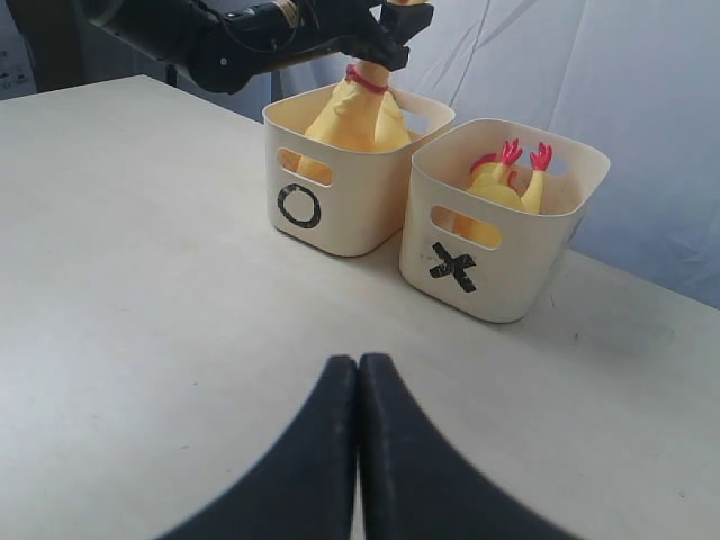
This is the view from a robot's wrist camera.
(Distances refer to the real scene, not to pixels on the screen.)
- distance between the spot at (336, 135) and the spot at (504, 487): 0.390 meters.
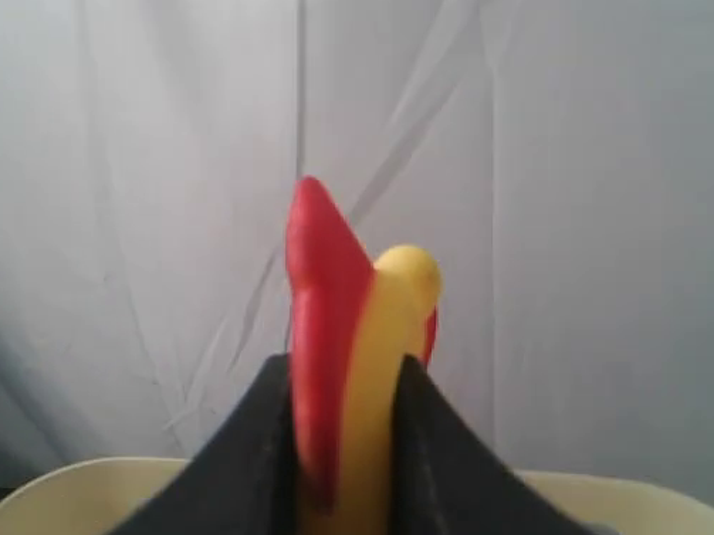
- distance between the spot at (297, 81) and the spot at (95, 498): 0.293 meters.
